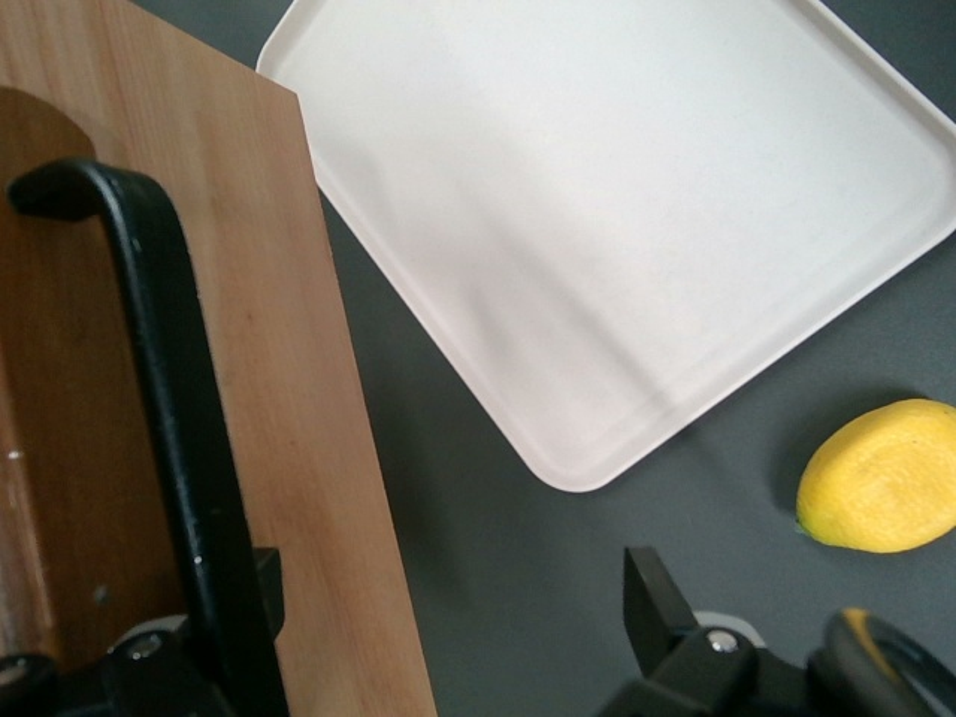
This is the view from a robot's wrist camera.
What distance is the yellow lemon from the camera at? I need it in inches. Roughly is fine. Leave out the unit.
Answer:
10
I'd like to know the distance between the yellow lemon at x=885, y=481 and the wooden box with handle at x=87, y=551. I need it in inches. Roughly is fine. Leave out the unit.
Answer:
12
